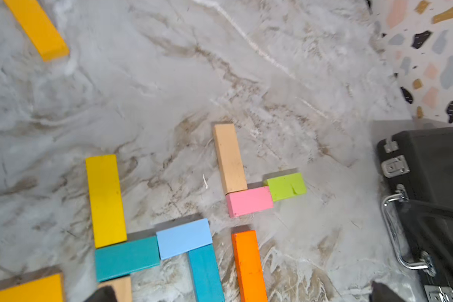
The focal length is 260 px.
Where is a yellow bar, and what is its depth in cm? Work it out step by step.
Position in the image: (104, 201)
Edges: (99, 156), (111, 244)
Apparent span = √((111 − 99)² + (244 − 156)²) = 89 px
True span ≈ 9.0 cm
Distance = focal length × true span / apparent span = 260 × 9.0 / 89 = 26.3 cm
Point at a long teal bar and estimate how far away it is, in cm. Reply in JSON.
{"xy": [209, 292], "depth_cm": 28.4}
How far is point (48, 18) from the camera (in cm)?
30.7
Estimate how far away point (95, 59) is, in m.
0.330
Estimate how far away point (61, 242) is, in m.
0.259
